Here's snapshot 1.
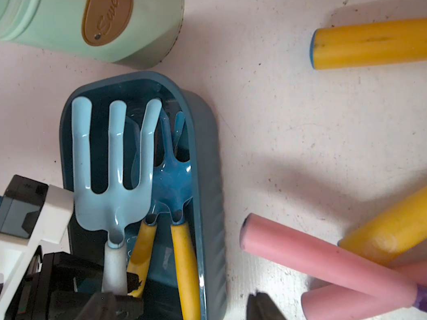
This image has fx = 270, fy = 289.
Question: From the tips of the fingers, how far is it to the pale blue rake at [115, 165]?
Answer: Around 163mm

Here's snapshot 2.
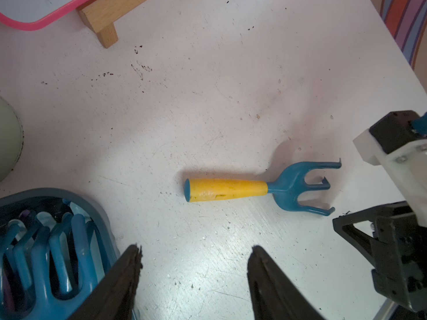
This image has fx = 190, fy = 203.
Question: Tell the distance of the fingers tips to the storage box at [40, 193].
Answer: Around 125mm

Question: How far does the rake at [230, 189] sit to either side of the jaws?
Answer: 44mm to the right

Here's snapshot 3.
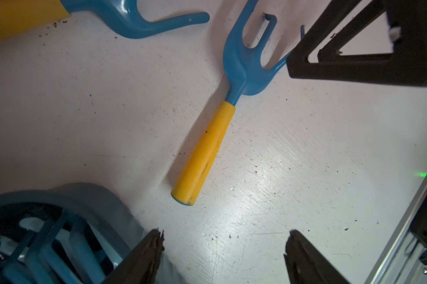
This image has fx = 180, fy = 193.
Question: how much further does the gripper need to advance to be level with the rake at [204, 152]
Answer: Around 86mm

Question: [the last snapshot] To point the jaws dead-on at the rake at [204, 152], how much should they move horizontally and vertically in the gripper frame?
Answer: 18mm to the left and 1mm up

